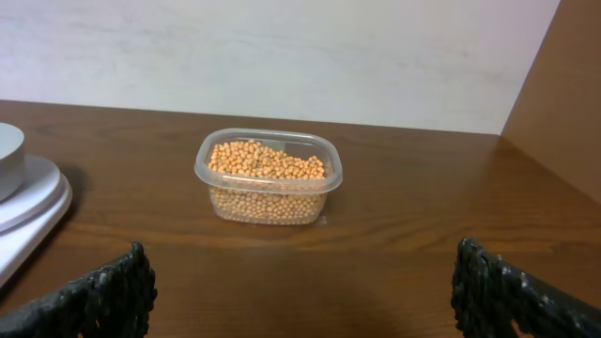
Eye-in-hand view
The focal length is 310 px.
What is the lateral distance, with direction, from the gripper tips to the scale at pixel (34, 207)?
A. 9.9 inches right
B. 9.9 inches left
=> B. 9.9 inches left
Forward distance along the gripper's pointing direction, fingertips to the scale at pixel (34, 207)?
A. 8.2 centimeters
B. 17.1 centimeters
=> B. 17.1 centimeters
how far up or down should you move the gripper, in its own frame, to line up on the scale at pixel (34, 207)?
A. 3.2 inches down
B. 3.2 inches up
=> A. 3.2 inches down
